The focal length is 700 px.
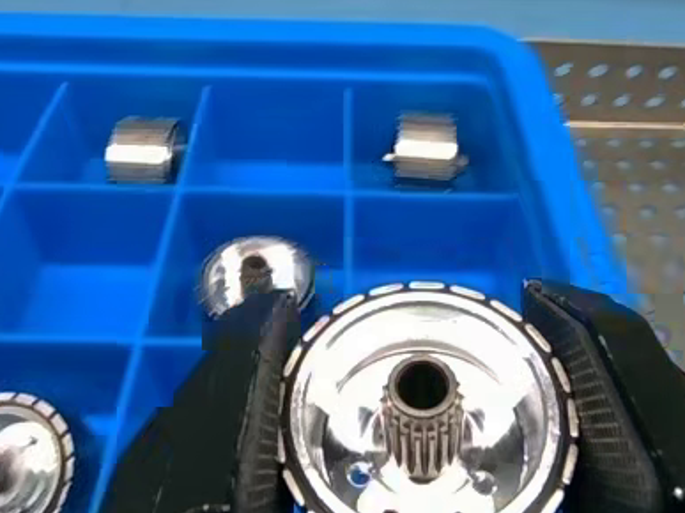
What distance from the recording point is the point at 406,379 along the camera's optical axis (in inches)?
3.26

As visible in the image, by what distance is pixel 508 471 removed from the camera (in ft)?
0.260

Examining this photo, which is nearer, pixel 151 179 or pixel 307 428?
pixel 307 428

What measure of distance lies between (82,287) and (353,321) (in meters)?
0.172

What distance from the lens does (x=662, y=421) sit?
67 millimetres

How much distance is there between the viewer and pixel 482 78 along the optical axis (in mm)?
266

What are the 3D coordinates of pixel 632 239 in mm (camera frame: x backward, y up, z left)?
(-268, 7, -112)

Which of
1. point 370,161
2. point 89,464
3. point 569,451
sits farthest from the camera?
point 370,161

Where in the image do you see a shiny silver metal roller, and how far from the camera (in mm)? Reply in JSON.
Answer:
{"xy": [427, 443], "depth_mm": 79}

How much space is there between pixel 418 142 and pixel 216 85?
0.253 ft

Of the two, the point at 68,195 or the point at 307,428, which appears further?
the point at 68,195

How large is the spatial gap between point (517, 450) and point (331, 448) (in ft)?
0.069

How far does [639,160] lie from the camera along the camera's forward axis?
0.995 ft

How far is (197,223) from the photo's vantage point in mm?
229

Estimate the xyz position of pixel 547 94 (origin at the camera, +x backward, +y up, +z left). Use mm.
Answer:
(-250, 59, -75)

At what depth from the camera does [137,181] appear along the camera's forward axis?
0.814 ft

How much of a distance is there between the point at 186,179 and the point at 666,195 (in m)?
0.196

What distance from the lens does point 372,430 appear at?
0.275 ft
